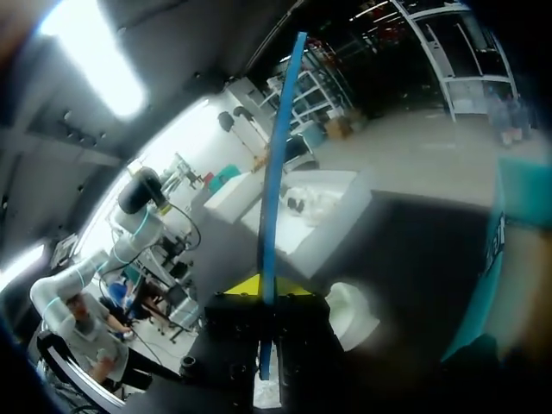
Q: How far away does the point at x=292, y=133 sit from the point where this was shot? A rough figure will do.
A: Approx. 366 centimeters
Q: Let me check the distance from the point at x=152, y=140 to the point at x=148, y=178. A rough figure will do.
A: Approx. 451 centimeters
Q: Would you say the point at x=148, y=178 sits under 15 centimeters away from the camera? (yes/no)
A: No
